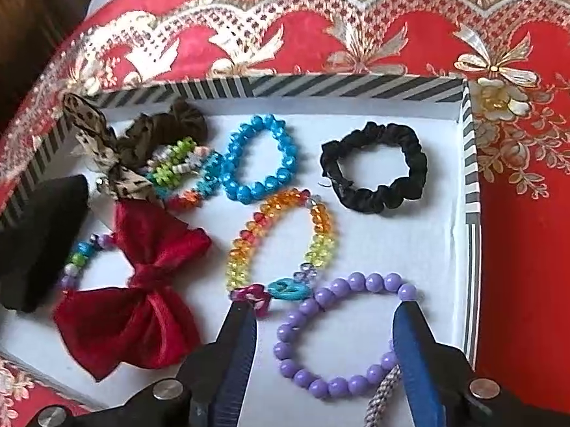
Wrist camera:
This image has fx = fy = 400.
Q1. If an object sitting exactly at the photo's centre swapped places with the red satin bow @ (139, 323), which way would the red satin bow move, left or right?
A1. Right

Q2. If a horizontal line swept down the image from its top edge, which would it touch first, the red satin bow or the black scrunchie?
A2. The black scrunchie

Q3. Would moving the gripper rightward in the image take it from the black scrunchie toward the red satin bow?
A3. No

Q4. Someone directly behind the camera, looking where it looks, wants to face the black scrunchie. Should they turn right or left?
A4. Right

